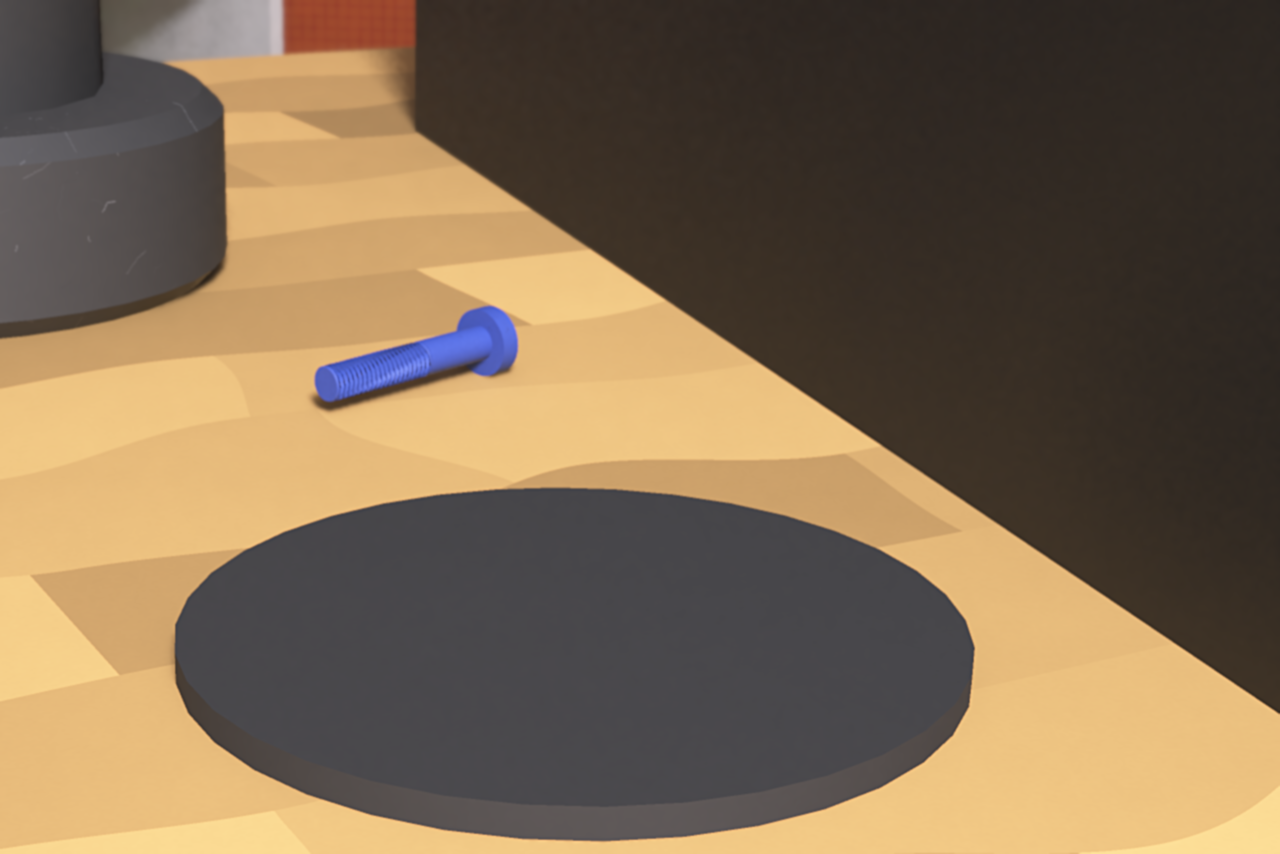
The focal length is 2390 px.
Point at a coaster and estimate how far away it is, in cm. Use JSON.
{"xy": [573, 663], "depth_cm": 28.0}
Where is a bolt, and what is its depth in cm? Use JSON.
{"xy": [467, 346], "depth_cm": 39.3}
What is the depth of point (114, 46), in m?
1.763
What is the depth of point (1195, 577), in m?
0.296
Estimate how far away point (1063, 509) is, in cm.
32.4
